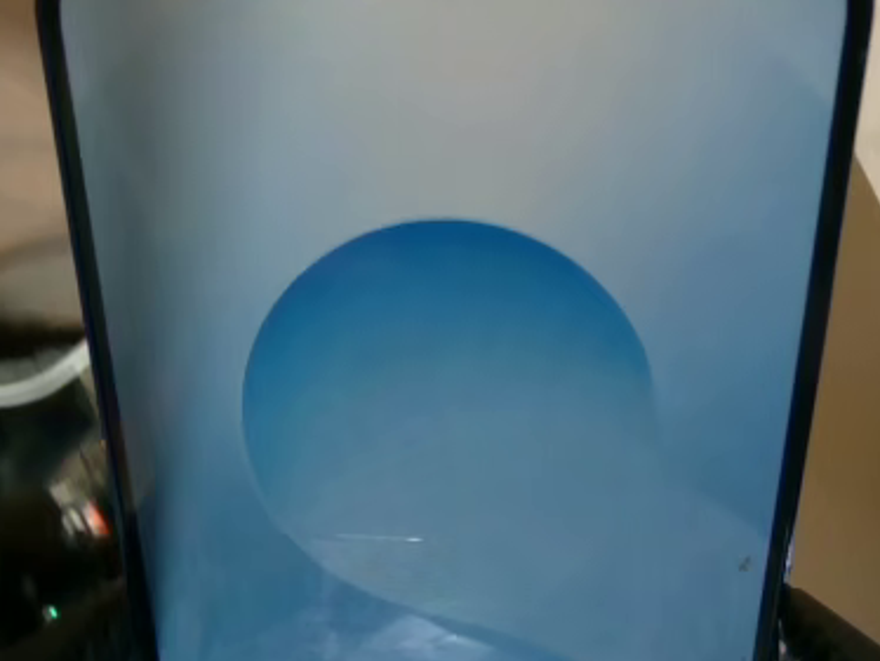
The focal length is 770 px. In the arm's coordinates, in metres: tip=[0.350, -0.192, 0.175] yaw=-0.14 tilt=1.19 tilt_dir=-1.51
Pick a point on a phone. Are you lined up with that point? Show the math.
Phone: at (452, 154)
Spot straight below the gripper: (454, 626)
Error right in the picture ≈ 0.024 m
Error up in the picture ≈ 0.022 m
Picture right, in the arm's axes = (cos(yaw), sin(yaw)) = (cos(-0.14), sin(-0.14)) = (0.990, -0.140)
Picture up, in the arm's axes = (-sin(yaw), cos(yaw)) = (0.140, 0.990)
Move = error right × picture right + error up × picture up = 0.024 × (0.990, -0.140) + 0.022 × (0.140, 0.990) = (0.027, 0.018) m
Target = tip + move = (0.350, -0.192) + (0.027, 0.018) = (0.377, -0.174) m
Length of the move = √(0.027² + 0.018²) = 0.032 m
Lined up (within 0.02 m)? 0.032 ≥ 0.02, so no
